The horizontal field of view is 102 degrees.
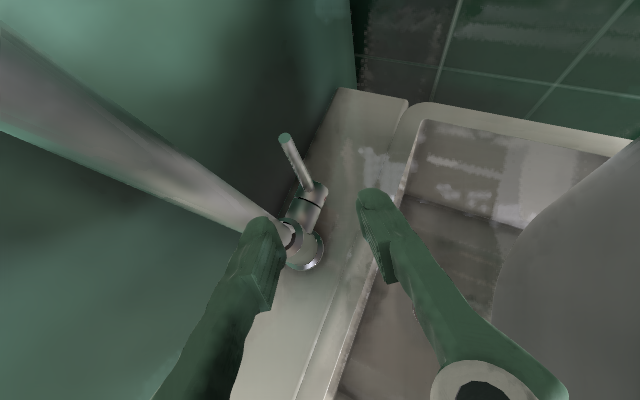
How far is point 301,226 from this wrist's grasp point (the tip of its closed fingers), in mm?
129

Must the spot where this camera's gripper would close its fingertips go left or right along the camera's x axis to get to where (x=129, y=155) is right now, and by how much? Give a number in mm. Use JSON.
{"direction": "left", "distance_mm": 63}

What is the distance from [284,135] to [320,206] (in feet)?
0.349

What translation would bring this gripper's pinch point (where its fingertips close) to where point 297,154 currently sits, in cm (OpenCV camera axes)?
(-1.8, -5.3, 8.2)

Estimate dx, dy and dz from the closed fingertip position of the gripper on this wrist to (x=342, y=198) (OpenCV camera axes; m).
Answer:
(0.030, -0.017, 0.204)

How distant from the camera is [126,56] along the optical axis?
0.135 meters

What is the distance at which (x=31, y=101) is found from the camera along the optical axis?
6.2cm

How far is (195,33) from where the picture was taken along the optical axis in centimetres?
16.6

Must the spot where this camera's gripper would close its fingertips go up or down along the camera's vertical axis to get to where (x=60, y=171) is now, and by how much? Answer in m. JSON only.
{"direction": "up", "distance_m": 0.028}

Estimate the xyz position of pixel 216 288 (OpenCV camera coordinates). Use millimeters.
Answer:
(-39, 34, 99)

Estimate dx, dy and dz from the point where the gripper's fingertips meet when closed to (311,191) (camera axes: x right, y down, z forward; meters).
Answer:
(-0.009, -0.024, 0.142)

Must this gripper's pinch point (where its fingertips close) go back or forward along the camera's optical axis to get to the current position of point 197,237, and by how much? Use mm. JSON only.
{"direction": "forward", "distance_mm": 91}

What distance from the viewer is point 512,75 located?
365mm

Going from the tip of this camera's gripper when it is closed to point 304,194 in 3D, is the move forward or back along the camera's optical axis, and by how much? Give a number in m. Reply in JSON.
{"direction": "forward", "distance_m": 0.143}

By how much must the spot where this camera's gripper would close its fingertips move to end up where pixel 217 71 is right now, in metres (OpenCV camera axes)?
(-0.075, -0.109, 0.056)

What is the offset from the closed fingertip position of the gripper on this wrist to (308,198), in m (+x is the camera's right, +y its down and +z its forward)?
(-0.012, -0.016, 0.141)

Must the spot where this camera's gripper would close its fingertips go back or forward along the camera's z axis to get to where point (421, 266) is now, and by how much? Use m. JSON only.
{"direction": "back", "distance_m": 0.054}

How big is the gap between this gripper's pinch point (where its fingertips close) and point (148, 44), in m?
0.137
